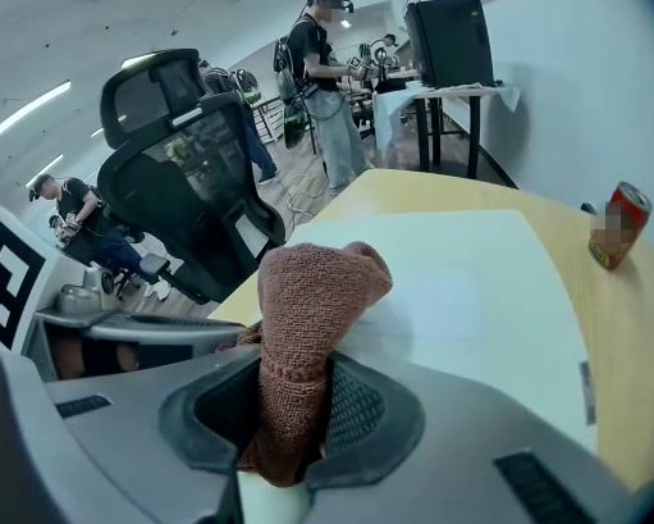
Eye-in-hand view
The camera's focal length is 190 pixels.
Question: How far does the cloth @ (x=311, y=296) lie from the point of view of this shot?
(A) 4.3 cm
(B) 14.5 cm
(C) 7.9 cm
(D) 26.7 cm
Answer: (C) 7.9 cm

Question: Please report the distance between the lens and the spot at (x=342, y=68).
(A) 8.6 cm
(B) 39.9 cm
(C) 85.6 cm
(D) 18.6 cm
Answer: (C) 85.6 cm

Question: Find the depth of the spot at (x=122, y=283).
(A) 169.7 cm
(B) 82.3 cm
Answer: (A) 169.7 cm

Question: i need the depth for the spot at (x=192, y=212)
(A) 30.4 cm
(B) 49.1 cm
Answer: (B) 49.1 cm

